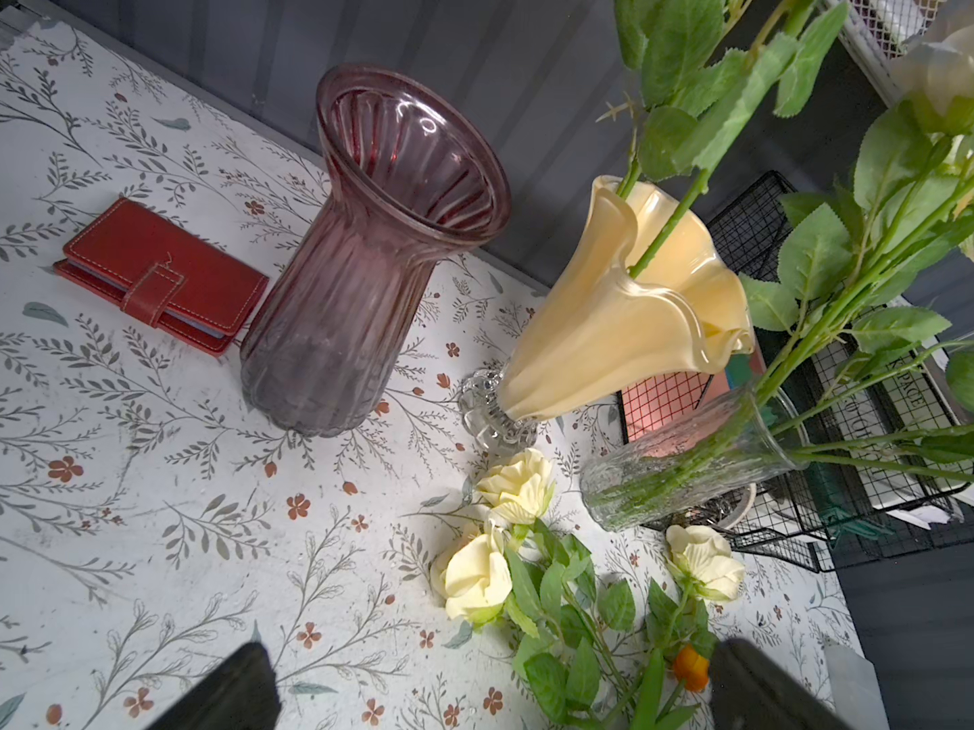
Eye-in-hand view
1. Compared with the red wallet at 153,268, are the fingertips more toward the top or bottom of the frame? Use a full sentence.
The fingertips are closer to the bottom edge than the red wallet at 153,268.
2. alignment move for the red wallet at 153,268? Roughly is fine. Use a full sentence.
For a straight-on approach to the red wallet at 153,268, shift the end effector 23 cm left and 3 cm up.
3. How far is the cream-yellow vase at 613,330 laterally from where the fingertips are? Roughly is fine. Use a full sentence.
Laterally, the cream-yellow vase at 613,330 lies away from the gripper tips by 8 cm right.
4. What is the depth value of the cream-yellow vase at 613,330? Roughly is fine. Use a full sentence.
The z-distance from the camera to the cream-yellow vase at 613,330 is 29 cm.
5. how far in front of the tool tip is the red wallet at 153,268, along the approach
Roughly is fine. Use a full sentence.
Ignoring sideways offset, the red wallet at 153,268 is ahead of the fingertips along the gripper's pointing direction by 25 cm.
